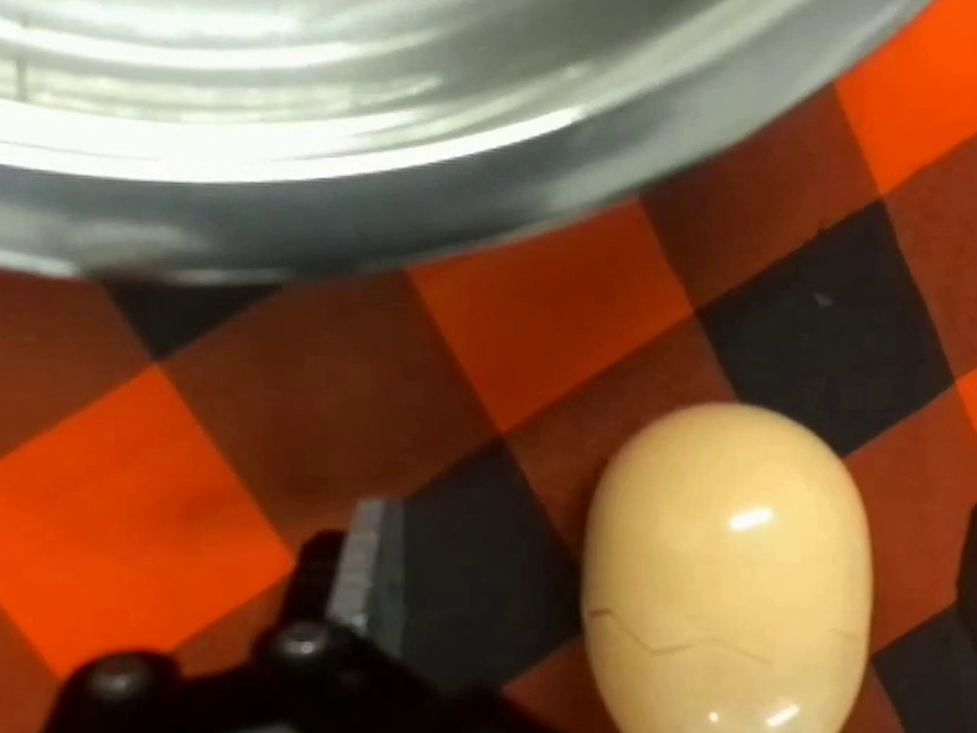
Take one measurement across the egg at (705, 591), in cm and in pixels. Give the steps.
Real size ≈ 4.3 cm
Endpoints: (581, 591), (873, 591)
Apparent size = 873 − 581 = 292 px
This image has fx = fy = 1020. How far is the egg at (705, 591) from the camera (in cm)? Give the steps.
Distance = focal length × real size ÷ apparent size = 1020 × 4.3 ÷ 292 = 15.0 cm
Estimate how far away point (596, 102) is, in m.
0.09
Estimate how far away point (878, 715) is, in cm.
20.5
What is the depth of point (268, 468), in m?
0.16
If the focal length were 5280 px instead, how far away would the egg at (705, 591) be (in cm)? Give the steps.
Distance = focal length × real size ÷ apparent size = 5280 × 4.3 ÷ 292 = 77.8 cm
